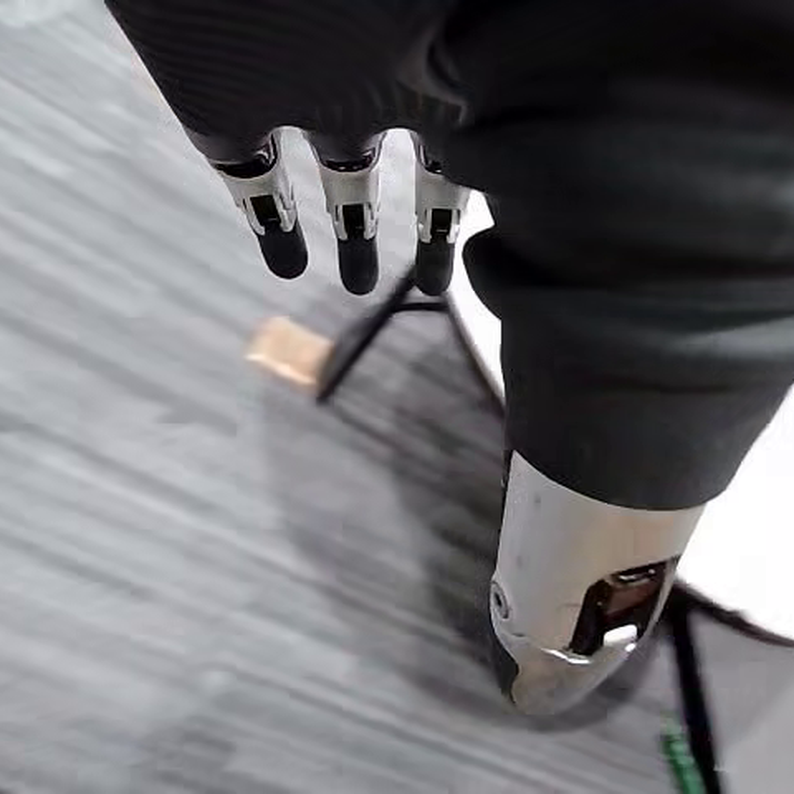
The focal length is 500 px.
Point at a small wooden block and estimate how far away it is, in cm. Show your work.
Location: (283, 348)
Endpoints: (257, 334), (321, 366)
Span in pixels = sqrt((321 - 257)^2 + (366 - 334)^2) = 72 px
True span: about 12.1 cm
Depth = focal length * true span / span in pixels = 500 * 12.1 / 72 = 84.0 cm
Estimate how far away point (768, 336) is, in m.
0.07
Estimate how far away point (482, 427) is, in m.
1.03
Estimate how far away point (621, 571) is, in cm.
12.9
